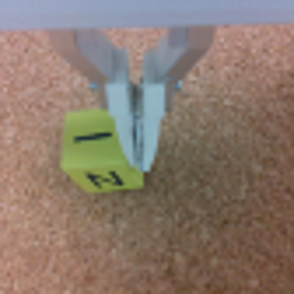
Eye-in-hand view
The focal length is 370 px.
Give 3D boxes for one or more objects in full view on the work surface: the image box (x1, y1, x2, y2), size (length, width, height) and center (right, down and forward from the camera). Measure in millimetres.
yellow cube: [60, 108, 144, 192]; [34, 30, 49]; [-20, 5, 197] mm

